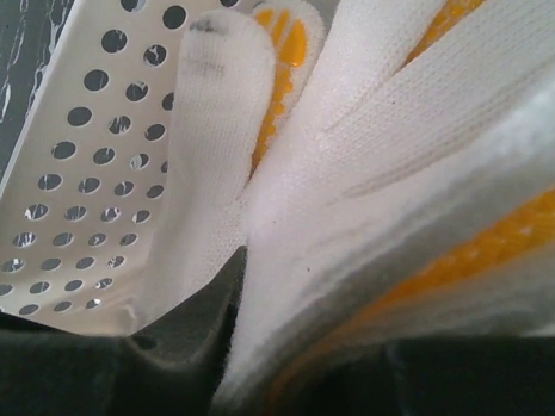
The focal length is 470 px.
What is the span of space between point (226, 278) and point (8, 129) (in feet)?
1.08

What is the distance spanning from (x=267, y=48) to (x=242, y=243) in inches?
2.44

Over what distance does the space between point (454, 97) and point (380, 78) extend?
21 millimetres

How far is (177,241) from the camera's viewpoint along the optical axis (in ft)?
0.56

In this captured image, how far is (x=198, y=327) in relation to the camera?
0.08 meters

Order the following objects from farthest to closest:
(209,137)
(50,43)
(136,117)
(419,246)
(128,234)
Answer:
(50,43) → (128,234) → (136,117) → (209,137) → (419,246)

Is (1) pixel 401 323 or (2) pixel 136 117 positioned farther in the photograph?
(2) pixel 136 117

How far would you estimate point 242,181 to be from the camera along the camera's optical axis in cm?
15.3

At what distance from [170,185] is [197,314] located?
89mm

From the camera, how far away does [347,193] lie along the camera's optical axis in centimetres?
11.8

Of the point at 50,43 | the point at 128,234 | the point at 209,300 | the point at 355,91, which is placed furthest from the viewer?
the point at 50,43

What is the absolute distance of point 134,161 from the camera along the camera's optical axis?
19.2cm

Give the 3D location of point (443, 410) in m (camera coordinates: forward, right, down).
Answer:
(0.030, 0.011, 0.013)

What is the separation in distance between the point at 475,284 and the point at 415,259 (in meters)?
0.01

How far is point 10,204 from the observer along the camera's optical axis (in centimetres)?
17.3

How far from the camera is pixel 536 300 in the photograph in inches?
2.72

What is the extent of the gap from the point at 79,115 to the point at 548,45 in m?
0.14

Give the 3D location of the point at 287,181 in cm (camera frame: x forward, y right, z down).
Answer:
(13.5, 0.3, -0.8)

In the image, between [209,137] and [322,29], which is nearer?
[322,29]

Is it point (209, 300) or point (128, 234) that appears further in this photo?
point (128, 234)

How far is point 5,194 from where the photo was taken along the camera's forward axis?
0.17m

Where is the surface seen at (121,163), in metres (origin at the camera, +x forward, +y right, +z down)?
(0.188, -0.063, -0.018)

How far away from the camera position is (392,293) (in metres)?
0.07
